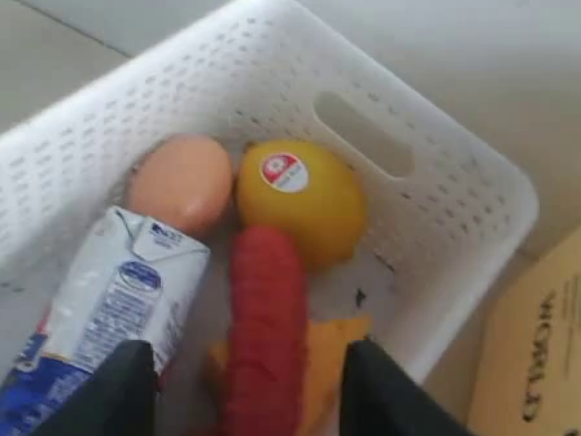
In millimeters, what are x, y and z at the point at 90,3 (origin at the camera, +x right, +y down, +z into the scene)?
(-103, -110, 322)

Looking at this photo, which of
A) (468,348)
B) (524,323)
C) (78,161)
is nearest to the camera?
(78,161)

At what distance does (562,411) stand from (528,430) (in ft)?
0.060

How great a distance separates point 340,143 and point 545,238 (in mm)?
121

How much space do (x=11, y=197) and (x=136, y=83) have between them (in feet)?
0.196

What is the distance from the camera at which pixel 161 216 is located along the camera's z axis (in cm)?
25.4

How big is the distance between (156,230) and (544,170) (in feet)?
0.599

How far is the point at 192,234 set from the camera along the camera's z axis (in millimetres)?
259

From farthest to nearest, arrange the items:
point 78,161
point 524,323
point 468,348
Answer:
point 468,348 → point 524,323 → point 78,161

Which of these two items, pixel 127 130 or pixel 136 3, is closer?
pixel 127 130

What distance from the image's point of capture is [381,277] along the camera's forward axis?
0.307m

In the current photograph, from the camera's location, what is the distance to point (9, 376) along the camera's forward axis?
19.9 cm

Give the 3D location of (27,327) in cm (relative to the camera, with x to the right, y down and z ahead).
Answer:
(-10.3, 4.3, 24.6)

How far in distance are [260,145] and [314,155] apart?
0.085 ft

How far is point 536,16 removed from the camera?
0.253m

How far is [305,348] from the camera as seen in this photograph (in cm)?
22.0

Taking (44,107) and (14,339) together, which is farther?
(44,107)

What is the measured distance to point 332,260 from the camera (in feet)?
0.894

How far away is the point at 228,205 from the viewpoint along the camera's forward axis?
278mm

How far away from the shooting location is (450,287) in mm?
243

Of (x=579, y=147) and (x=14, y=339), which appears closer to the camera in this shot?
(x=14, y=339)

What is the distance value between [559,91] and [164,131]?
0.544 ft

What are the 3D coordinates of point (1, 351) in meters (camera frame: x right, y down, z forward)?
(-0.110, 0.051, 0.239)
